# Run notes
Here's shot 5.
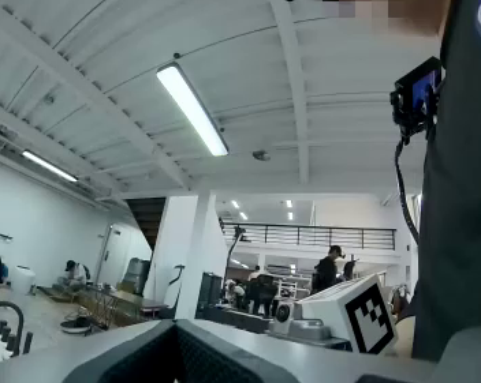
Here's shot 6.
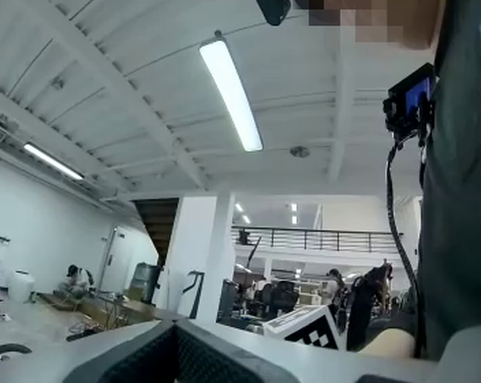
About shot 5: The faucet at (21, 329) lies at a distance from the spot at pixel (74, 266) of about 14.3 feet.
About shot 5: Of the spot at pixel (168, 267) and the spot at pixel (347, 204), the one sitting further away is the spot at pixel (347, 204).
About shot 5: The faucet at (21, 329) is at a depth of 1.5 feet.
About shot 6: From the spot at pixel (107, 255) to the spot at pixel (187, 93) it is 13.9 feet.
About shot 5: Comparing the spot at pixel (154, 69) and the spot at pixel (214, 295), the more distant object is the spot at pixel (214, 295).
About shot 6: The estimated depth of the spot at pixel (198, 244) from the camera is 12.3 feet.
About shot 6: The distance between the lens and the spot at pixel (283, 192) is 10.2 feet.
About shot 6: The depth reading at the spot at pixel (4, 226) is 7.3 feet.
